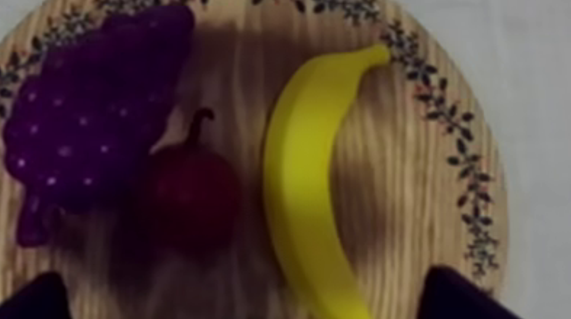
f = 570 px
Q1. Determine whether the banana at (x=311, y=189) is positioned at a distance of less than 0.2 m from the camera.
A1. no

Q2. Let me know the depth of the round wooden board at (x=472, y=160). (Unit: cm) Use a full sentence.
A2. The depth of the round wooden board at (x=472, y=160) is 30.0 cm.

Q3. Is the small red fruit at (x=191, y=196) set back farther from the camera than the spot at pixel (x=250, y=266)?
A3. no

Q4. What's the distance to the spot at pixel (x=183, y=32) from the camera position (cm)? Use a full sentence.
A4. The spot at pixel (x=183, y=32) has a depth from the camera of 25.7 cm.

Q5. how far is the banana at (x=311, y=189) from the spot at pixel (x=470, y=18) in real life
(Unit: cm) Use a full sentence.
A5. The actual distance between the spot at pixel (x=470, y=18) and the banana at (x=311, y=189) is close to 15.2 cm.

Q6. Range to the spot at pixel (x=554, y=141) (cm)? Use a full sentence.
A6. The z-distance from the camera to the spot at pixel (x=554, y=141) is 32.4 cm.

